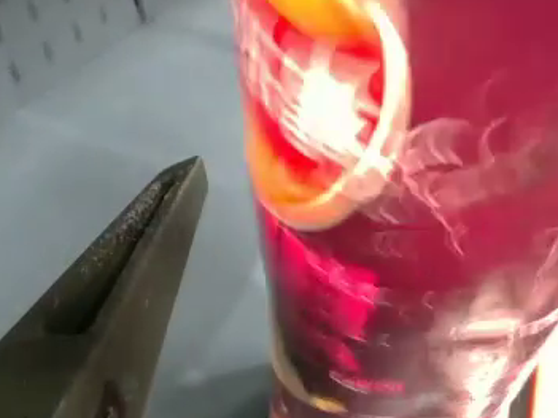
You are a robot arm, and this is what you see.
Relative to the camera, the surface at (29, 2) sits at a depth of 0.296 m.
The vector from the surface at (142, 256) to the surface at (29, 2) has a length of 0.252 m.
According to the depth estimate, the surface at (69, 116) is 0.273 m from the camera.
